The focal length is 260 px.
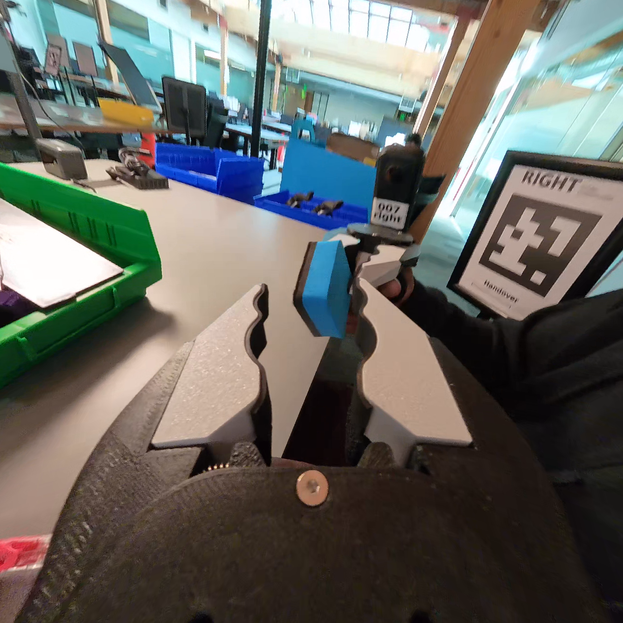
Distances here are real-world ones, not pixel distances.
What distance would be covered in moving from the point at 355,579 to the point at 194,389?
0.06 meters

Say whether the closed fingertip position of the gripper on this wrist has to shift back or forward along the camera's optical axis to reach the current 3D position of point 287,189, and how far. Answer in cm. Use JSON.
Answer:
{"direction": "forward", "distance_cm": 76.8}

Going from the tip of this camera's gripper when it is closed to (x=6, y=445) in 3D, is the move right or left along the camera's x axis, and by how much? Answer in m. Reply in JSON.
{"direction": "left", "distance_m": 0.202}

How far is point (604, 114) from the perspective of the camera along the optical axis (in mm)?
2484

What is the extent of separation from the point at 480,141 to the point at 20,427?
20.705ft

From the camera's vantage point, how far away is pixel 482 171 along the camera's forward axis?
4484mm

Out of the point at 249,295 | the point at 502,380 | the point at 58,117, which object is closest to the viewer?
the point at 249,295

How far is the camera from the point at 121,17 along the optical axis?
4574 millimetres

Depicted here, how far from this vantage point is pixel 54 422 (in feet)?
0.62

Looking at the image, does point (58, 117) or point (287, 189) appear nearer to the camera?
point (287, 189)

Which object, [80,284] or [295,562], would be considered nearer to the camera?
[295,562]

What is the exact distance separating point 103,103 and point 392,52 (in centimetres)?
511.2

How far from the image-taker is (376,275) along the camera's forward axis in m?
0.20

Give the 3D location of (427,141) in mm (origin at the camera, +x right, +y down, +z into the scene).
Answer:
(2089, -3053, 4706)

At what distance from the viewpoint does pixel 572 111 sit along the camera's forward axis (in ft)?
9.57

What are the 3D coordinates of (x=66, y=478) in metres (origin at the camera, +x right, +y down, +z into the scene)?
(-0.155, 0.106, 0.166)

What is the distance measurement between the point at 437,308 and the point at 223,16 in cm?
716.2

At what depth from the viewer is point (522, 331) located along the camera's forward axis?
35.8 cm

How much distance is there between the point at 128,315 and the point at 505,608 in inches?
13.39

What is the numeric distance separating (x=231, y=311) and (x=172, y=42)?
741.6 centimetres

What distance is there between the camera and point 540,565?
43 mm

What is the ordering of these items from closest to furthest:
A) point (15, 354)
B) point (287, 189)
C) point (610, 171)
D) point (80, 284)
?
point (15, 354), point (80, 284), point (610, 171), point (287, 189)

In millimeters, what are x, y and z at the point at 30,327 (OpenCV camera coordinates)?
(-203, 12, 189)

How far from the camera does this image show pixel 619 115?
2329 mm

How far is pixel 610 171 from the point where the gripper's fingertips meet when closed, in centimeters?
53.3

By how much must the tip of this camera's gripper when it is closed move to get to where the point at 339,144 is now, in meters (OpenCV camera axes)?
(0.101, -0.579, 0.780)

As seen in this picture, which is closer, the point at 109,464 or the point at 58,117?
the point at 109,464
